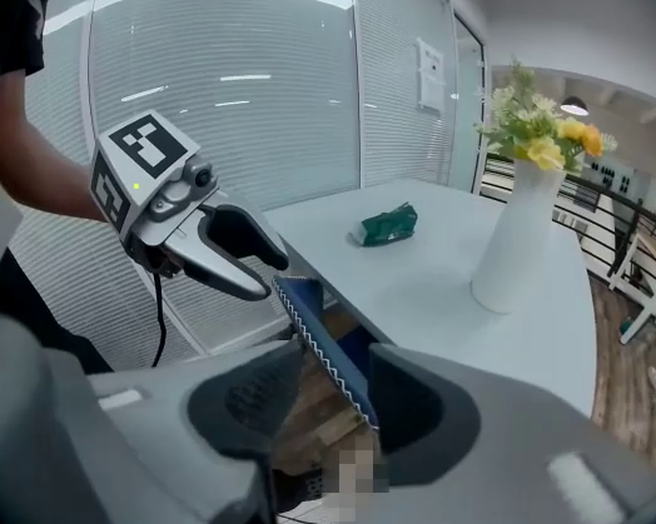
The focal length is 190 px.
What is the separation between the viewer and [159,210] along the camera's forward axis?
12.0 centimetres

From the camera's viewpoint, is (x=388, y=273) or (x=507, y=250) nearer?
(x=507, y=250)

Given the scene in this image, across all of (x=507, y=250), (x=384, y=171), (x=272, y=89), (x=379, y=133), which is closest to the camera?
(x=507, y=250)

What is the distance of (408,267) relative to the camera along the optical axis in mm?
386

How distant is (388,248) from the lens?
452 mm

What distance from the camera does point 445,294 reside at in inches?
12.20

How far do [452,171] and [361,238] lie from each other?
1759mm

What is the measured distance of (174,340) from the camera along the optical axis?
803 millimetres

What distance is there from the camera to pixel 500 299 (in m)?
0.244

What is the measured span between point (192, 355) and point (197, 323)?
260 mm

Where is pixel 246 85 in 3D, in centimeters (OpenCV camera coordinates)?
(-30.6, -63.8, 49.5)

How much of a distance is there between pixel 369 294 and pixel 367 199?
1.901ft

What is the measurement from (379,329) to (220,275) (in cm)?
22.5

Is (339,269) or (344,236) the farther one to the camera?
(344,236)

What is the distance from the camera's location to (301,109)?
0.643m

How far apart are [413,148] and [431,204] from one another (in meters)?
0.666

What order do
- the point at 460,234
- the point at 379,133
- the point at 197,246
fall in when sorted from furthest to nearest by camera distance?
the point at 379,133
the point at 460,234
the point at 197,246

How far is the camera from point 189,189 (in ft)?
0.463

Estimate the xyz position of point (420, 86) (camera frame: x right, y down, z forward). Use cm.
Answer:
(60.2, -114.4, 86.9)

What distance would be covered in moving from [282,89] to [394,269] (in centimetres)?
78.5

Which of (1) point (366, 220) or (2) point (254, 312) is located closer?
(1) point (366, 220)

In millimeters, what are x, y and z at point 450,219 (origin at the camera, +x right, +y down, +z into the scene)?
(427, -145, 579)

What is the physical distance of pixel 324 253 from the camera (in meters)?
0.454
